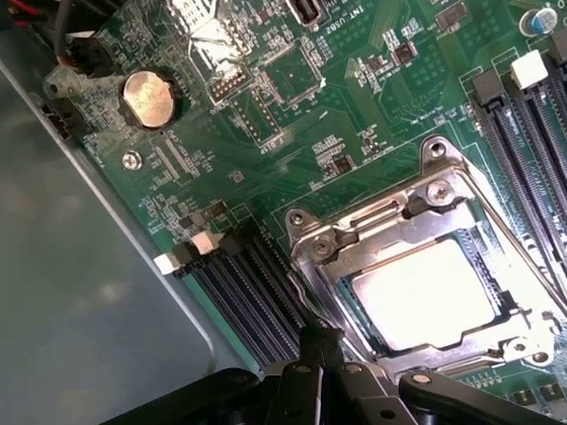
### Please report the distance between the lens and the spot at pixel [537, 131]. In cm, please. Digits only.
12.0

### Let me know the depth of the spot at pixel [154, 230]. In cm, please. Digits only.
17.3

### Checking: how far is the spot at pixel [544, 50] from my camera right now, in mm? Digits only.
115

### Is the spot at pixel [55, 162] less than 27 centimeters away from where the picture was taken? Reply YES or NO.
YES

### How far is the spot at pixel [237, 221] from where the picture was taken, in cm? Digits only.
16.2

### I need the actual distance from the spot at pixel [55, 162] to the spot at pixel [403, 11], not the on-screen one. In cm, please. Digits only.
13.5

